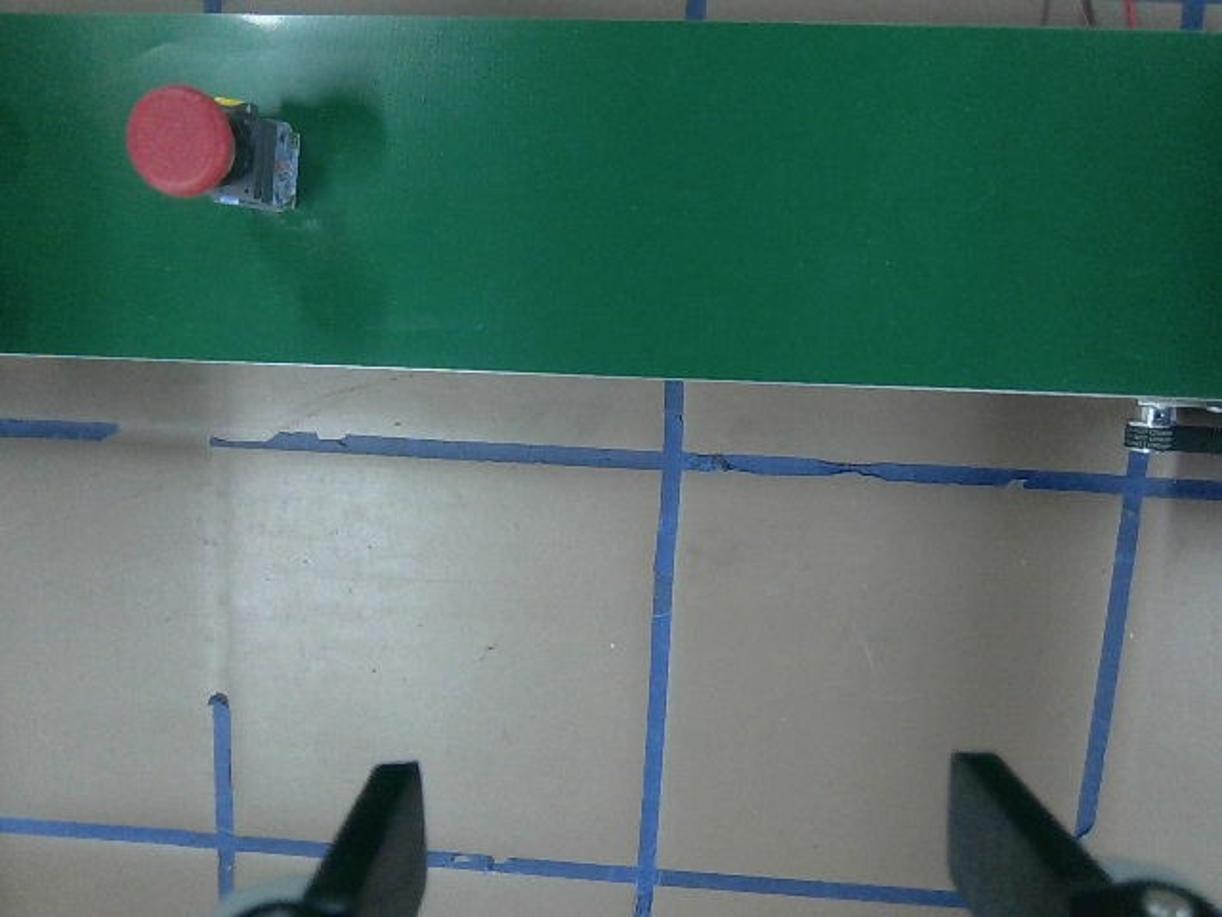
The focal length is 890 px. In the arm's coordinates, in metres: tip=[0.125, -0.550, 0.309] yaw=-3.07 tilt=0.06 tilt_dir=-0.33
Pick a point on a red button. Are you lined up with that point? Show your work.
Red button: pixel (182, 140)
Spot straight below the gripper: (674, 516)
Error right in the picture ≈ -0.181 m
Error up in the picture ≈ 0.164 m
Picture right, in the arm's axes = (cos(yaw), sin(yaw)) = (cos(-3.07), sin(-3.07)) = (-0.997, -0.072)
Picture up, in the arm's axes = (-sin(yaw), cos(yaw)) = (0.072, -0.997)
Move = error right · picture right + error up · picture up = -0.181 · (-0.997, -0.072) + 0.164 · (0.072, -0.997) = (0.192, -0.150) m
Target = tip + move = (0.125, -0.550) + (0.192, -0.150) = (0.317, -0.700) m
Distance to move = √(0.192² + (-0.150)²) = 0.244 m
Lined up (within 0.02 m)? 0.244 ≥ 0.02, so no
